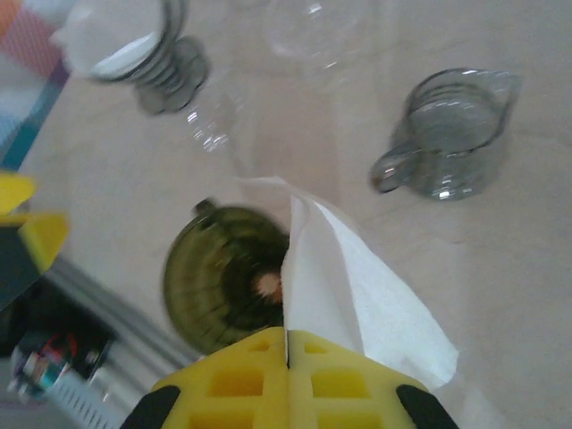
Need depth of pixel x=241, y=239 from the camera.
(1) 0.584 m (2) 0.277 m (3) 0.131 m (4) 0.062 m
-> 2
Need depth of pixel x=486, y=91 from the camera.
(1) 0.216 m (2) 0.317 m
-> 2
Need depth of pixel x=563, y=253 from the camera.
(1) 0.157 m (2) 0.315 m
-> 2
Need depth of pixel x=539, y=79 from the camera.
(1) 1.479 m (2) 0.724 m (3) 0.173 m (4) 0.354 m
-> 4
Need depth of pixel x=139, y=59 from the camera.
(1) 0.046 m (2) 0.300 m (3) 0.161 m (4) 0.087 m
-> 2
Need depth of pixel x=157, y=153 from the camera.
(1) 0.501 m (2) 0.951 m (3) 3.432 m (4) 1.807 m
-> 1
